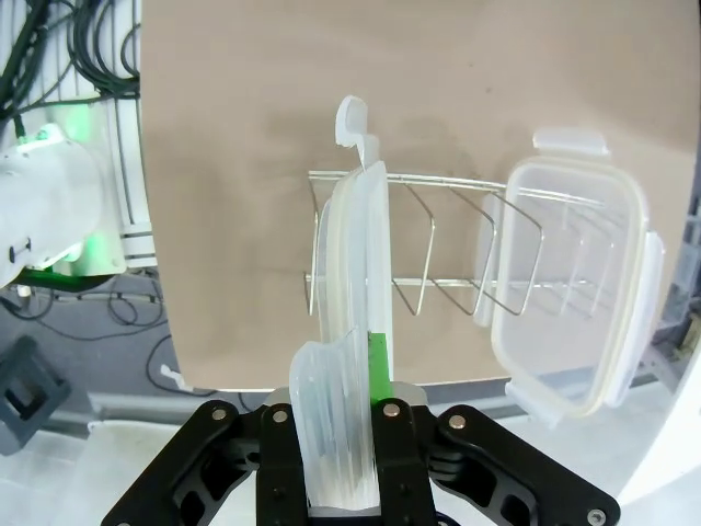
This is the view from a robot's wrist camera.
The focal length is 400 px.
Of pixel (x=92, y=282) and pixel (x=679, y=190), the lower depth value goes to pixel (x=679, y=190).
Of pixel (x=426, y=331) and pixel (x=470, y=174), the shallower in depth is pixel (x=470, y=174).
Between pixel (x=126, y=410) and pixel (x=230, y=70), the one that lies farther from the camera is pixel (x=126, y=410).
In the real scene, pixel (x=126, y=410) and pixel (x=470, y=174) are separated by 171.6cm, point to point.
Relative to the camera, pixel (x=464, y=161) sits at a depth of 32.6cm.
